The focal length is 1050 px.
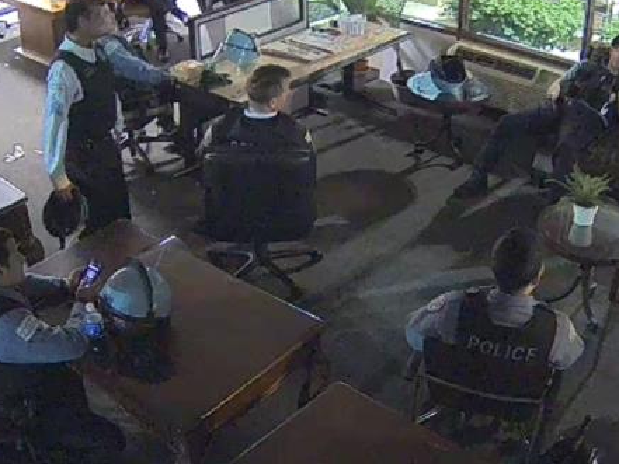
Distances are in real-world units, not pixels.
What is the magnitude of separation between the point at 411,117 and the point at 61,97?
13.2ft

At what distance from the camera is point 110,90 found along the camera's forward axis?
5.56 metres

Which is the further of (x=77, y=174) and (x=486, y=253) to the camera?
(x=486, y=253)

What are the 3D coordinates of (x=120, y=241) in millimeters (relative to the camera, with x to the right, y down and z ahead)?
(-884, 46, 4894)

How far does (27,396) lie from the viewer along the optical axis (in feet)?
13.6

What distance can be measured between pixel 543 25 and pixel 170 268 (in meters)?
4.77

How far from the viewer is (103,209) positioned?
5.91 m

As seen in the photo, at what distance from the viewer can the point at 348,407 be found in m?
3.75

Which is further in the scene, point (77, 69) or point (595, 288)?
point (595, 288)

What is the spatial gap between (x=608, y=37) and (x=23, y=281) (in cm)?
532

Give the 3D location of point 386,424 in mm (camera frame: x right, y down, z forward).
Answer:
(264, 661, 3677)

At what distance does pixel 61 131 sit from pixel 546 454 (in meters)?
2.87

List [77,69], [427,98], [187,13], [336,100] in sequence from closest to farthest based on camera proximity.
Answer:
[77,69] < [427,98] < [336,100] < [187,13]

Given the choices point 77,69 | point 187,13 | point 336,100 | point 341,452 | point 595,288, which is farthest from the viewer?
point 187,13

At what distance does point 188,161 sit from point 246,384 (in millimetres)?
4052

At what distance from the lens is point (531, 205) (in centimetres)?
738

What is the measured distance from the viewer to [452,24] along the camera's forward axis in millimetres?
8958

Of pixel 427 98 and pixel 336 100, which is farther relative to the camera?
pixel 336 100

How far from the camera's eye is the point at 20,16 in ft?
33.1

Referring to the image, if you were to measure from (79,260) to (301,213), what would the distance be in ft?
4.53

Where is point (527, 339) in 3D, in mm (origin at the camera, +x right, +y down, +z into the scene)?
(855, 423, 4207)

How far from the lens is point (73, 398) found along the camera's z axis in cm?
431

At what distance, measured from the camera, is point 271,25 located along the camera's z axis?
812cm
